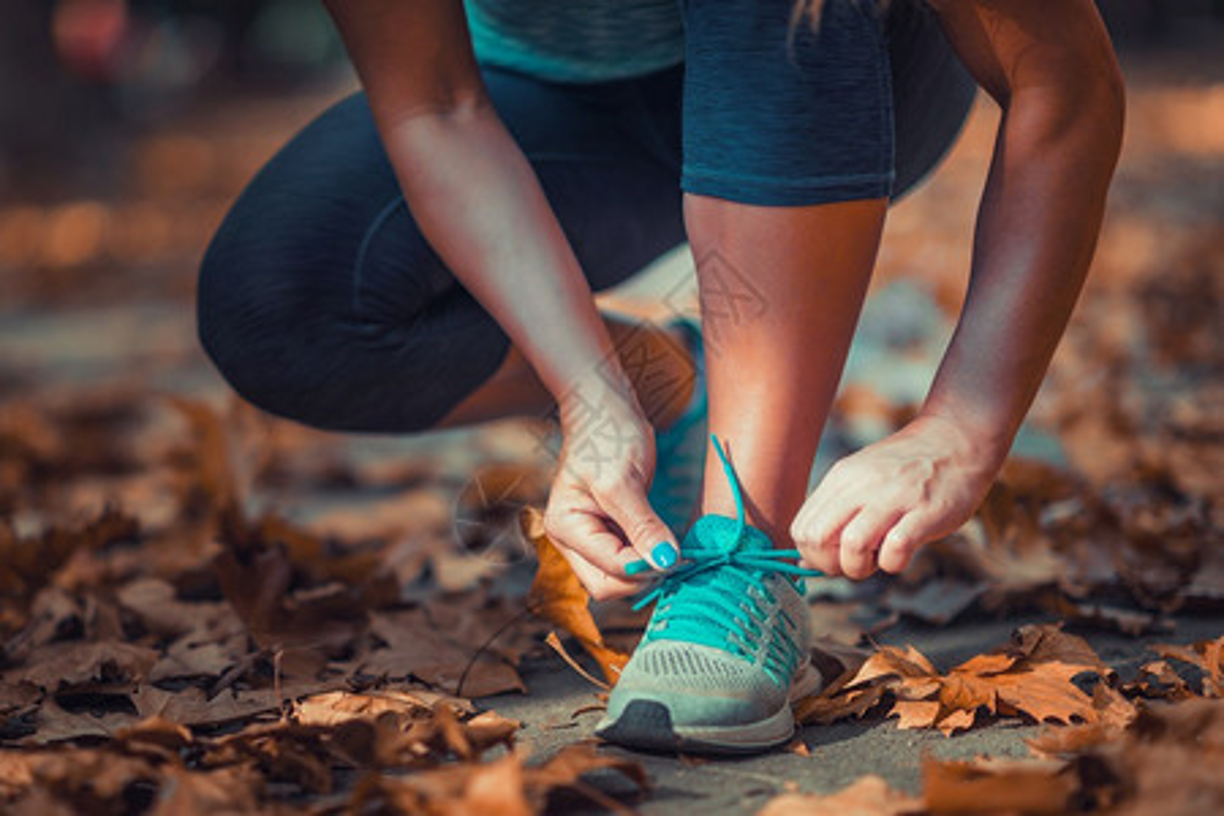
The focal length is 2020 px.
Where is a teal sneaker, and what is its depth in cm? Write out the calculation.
Pixel: (719, 646)
Endpoints: (678, 749), (730, 463)
Size in the image = sqrt((730 - 678)^2 + (749 - 463)^2) = 291 px
True size: about 15.0 cm
Distance = focal length * true size / size in the image = 2020 * 15.0 / 291 = 104.1 cm
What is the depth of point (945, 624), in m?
1.272
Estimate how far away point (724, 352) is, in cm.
108.3
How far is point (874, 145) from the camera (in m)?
1.064
